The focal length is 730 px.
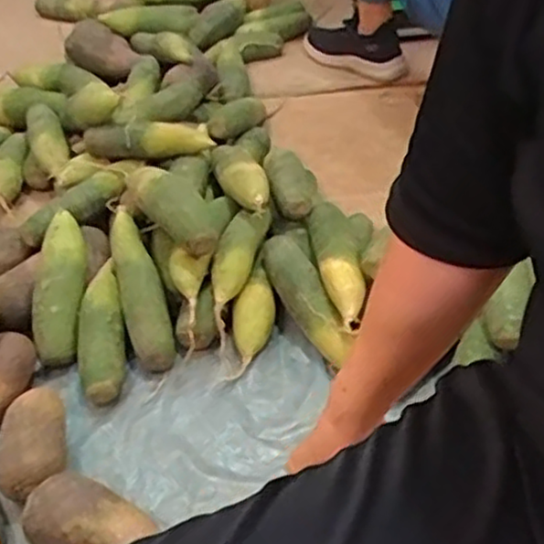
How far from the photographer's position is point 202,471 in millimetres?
776

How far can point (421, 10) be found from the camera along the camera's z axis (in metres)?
1.184

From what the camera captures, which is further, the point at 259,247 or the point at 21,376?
the point at 259,247

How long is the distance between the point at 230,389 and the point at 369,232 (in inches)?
12.69

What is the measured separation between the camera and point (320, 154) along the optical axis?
1.269m

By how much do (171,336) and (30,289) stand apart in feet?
0.617

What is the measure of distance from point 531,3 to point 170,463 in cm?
64.2

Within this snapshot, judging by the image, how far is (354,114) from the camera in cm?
139.1

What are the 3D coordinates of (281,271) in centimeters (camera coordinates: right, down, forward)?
(1.2, -0.1, 92.1)

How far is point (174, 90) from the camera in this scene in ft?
3.982

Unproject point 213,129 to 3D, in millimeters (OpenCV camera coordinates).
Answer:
(-94, -229, 1177)

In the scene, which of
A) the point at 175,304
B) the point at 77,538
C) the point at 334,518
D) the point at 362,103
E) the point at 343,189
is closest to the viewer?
the point at 334,518

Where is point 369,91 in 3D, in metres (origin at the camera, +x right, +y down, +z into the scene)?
(0.196, -0.361, 1.471)

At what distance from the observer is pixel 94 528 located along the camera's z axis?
662mm

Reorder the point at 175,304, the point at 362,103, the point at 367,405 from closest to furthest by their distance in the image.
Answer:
the point at 367,405
the point at 175,304
the point at 362,103

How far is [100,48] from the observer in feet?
4.473

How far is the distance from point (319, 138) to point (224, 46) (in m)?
0.375

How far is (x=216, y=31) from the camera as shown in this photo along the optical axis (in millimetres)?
1556

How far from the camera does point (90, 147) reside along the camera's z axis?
1.076 metres

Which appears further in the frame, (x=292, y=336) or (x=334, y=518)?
(x=292, y=336)

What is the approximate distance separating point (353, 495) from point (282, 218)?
0.739m

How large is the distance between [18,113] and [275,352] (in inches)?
27.08
